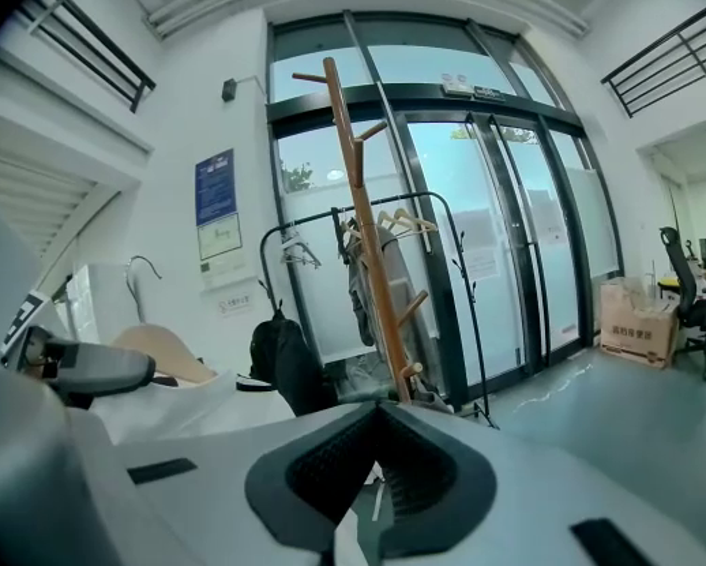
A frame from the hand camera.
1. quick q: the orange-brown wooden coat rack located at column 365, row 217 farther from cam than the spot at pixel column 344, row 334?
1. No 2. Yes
1
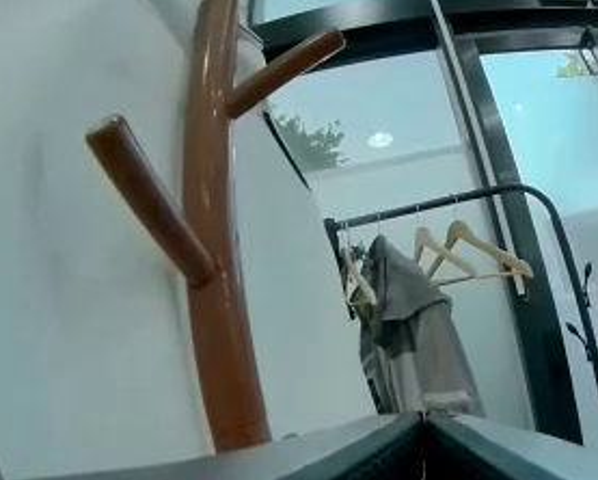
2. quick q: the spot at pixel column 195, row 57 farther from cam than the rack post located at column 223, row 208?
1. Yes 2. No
1
